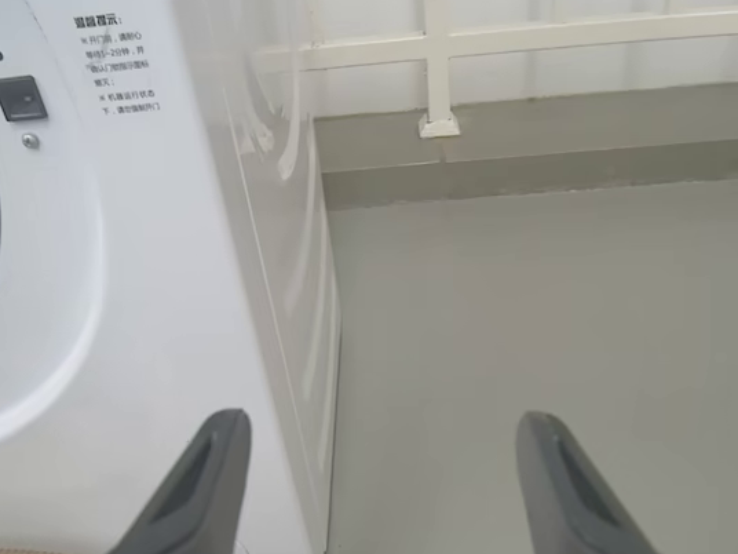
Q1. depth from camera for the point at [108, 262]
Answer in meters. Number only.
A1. 0.370

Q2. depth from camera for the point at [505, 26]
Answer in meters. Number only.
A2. 1.090

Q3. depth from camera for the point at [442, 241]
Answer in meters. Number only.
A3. 0.996

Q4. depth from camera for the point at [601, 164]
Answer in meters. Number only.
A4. 1.062

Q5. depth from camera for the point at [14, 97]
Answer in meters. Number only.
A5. 0.335

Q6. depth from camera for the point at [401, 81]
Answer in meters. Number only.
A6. 1.156

